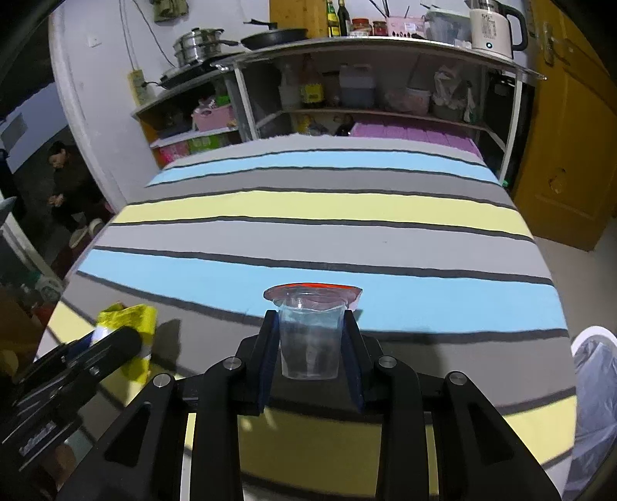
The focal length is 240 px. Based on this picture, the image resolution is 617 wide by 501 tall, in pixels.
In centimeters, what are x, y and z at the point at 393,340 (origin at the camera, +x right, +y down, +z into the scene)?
(5.4, 5.1, 13.5)

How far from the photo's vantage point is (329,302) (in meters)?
0.11

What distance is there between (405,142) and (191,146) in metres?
1.15

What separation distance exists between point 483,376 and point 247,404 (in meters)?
0.14

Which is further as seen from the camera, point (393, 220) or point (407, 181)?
point (407, 181)

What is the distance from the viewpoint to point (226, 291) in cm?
18.0

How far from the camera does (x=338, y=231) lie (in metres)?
0.21

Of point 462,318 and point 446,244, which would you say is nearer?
point 462,318

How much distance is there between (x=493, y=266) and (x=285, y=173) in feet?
0.83

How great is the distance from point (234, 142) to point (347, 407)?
1.14 metres

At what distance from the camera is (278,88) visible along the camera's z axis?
93.7 centimetres

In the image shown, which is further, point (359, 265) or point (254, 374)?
point (359, 265)

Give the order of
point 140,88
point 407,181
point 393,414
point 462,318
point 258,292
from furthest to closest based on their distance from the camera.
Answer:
point 140,88
point 407,181
point 258,292
point 462,318
point 393,414

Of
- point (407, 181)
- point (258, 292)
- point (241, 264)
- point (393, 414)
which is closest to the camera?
point (393, 414)

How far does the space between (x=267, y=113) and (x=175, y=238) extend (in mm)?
974

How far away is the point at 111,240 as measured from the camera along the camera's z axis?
0.883 feet

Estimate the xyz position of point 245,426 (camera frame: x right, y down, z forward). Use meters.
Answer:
(-0.036, 0.098, 0.111)

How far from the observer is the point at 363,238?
195 millimetres

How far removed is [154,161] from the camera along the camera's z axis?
3.715ft

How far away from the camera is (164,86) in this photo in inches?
30.47

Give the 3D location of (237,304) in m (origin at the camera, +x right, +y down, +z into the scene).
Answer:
(-0.052, 0.034, 0.170)

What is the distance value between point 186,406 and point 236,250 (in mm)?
158

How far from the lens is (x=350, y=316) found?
112 millimetres
